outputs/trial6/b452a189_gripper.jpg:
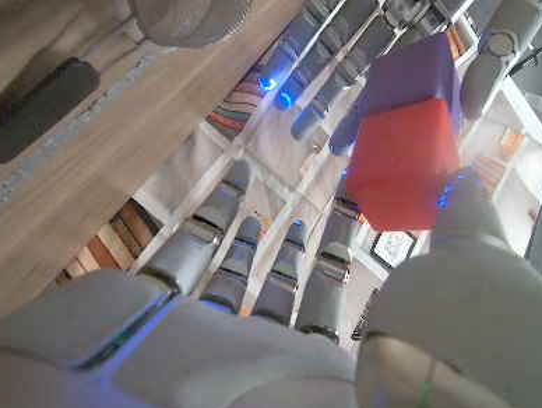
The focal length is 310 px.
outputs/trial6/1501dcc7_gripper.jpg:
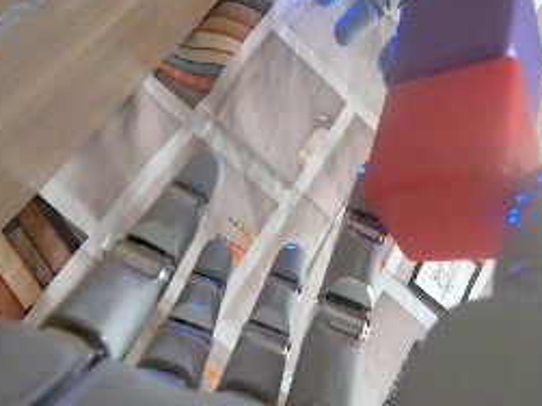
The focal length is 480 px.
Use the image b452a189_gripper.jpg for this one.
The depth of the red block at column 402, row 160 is 12.6 centimetres.
